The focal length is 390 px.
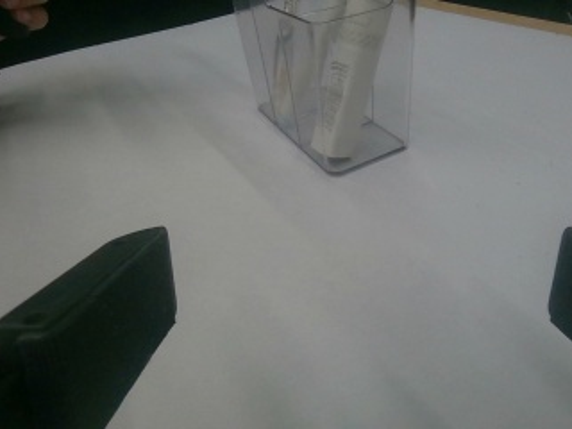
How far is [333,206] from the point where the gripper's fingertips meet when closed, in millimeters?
100

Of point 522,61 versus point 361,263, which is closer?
point 361,263

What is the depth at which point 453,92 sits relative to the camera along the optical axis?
29.6cm

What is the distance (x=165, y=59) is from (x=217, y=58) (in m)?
0.065

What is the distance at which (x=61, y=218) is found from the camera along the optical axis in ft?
0.788

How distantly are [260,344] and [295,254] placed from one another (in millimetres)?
49

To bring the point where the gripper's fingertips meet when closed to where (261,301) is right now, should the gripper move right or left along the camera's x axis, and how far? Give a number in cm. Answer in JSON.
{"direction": "left", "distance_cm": 2.9}

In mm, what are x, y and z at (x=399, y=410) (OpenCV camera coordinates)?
(37, 65, 125)

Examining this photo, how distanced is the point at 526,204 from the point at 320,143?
11.5 cm

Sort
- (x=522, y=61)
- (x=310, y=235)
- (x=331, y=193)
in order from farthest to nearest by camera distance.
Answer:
(x=522, y=61)
(x=331, y=193)
(x=310, y=235)

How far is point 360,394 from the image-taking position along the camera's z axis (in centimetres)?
13.1

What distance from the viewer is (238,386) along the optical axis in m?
0.141

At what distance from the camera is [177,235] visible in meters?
0.212

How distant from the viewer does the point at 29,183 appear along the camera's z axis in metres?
0.278

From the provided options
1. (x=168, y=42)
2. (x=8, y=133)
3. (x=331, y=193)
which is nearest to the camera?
(x=331, y=193)

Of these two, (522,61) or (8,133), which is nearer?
(522,61)

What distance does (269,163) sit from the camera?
0.832ft

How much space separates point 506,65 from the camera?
321mm

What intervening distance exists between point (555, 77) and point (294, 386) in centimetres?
31.4

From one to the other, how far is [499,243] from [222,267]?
13.0cm

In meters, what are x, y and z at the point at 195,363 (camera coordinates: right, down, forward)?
(-0.034, 0.057, 0.151)

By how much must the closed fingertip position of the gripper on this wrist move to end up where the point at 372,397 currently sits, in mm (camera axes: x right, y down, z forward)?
(11, 56, 18)

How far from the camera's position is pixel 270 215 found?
0.213 meters

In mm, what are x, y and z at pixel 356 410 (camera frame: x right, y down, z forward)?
(24, 65, 127)

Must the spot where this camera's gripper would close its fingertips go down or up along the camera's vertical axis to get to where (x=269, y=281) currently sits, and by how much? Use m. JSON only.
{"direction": "down", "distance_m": 0.024}

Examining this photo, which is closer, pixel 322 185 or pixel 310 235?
pixel 310 235

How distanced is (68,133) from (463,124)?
30.9 centimetres
